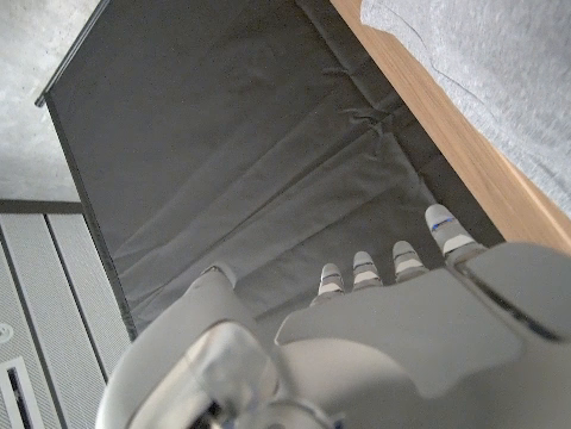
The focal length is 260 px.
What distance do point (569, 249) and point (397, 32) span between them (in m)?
0.295

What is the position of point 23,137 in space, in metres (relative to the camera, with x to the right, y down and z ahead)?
(-1.118, -0.298, 1.143)

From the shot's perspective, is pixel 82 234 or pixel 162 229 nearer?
pixel 162 229

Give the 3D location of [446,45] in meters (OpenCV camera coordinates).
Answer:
(0.147, -0.140, 0.247)

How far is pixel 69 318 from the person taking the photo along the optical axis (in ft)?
4.325

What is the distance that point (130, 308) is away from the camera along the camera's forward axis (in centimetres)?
70.6

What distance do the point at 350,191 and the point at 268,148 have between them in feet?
0.646

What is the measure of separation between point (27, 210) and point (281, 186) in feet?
5.181

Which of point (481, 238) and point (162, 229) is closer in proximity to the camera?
point (481, 238)

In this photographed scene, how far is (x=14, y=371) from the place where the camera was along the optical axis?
3.638ft

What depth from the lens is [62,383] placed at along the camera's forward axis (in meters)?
1.197

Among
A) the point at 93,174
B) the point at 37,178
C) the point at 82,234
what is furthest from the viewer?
the point at 82,234

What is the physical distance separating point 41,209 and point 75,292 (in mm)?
461

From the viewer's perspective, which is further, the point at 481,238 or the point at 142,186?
the point at 142,186

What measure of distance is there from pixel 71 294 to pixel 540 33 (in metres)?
1.823

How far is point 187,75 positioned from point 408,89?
1.705 ft

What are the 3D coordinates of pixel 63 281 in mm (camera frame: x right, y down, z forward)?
(-1160, 326, 1369)

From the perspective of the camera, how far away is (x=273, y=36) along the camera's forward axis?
1.915 feet

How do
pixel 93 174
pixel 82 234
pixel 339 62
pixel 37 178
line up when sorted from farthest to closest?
pixel 82 234 → pixel 37 178 → pixel 93 174 → pixel 339 62

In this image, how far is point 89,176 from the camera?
0.797 metres

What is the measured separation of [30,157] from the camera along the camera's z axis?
1.230 metres

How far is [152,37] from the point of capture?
0.727 metres

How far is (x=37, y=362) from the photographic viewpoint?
1168 millimetres
